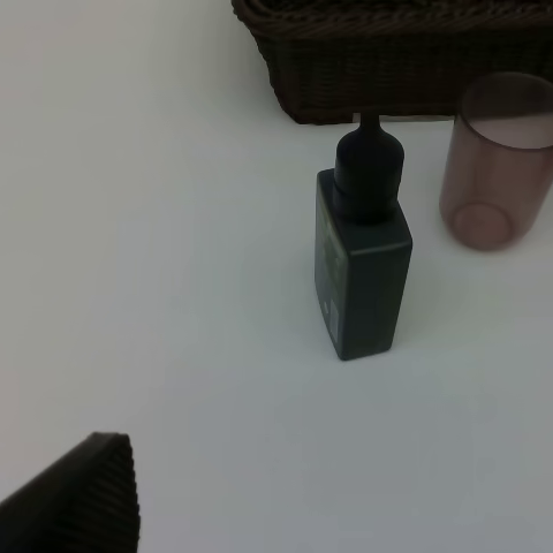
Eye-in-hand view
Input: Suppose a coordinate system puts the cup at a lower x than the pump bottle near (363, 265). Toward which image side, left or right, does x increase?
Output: left
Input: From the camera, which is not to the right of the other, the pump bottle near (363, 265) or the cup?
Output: the pump bottle
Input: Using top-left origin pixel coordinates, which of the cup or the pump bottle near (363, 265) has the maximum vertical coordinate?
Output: the pump bottle
